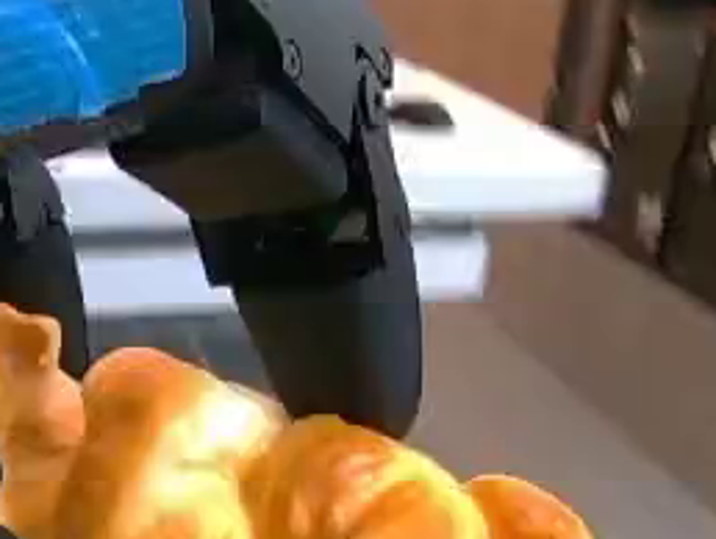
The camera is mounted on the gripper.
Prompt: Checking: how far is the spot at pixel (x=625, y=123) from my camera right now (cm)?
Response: 316.4 centimeters

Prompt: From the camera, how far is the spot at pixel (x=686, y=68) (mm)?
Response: 2966 millimeters

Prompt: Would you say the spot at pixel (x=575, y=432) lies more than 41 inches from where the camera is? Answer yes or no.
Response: yes

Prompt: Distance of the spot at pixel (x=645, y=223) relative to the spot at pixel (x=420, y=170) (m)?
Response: 2.145 meters

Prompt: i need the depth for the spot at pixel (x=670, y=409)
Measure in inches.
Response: 90.1 inches

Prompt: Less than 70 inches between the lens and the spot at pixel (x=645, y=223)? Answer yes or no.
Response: no

